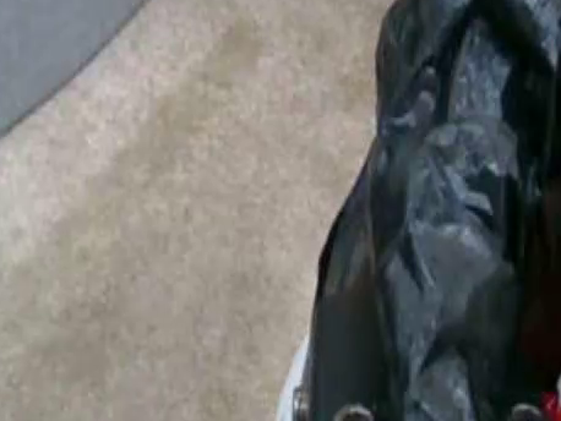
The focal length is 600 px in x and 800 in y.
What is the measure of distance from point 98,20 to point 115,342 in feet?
0.816

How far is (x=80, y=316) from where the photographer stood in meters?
0.472

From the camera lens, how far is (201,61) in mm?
634

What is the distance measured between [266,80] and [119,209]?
0.192m

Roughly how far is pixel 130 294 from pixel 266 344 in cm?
11.2

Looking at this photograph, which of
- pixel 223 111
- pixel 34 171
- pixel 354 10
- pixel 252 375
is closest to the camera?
pixel 252 375

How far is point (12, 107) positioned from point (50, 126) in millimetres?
32

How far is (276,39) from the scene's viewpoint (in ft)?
2.193

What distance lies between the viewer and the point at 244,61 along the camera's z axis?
2.115 feet

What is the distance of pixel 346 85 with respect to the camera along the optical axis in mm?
662

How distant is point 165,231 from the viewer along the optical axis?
0.522 meters

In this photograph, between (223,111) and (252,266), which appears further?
(223,111)

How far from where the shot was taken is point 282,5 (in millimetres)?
700

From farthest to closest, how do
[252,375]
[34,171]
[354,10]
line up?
[354,10] → [34,171] → [252,375]

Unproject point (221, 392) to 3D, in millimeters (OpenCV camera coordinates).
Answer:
(-45, 106, 463)

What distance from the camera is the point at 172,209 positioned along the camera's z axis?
1.755 ft

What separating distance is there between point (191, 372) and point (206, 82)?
24.5 cm

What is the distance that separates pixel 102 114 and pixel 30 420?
0.231m

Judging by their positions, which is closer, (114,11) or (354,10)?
(114,11)

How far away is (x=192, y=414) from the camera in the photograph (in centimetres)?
45.0

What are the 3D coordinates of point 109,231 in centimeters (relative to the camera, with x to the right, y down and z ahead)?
(-13.9, 1.4, 51.4)

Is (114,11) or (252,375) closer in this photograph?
(252,375)

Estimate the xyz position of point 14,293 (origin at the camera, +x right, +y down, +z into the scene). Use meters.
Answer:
(-0.200, 0.048, 0.475)
